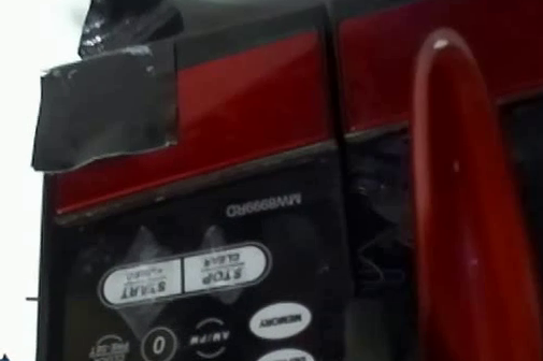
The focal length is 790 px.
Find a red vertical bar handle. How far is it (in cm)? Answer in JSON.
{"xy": [469, 263], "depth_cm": 16.6}
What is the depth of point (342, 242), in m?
0.218
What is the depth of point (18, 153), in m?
0.369
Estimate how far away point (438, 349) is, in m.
0.164
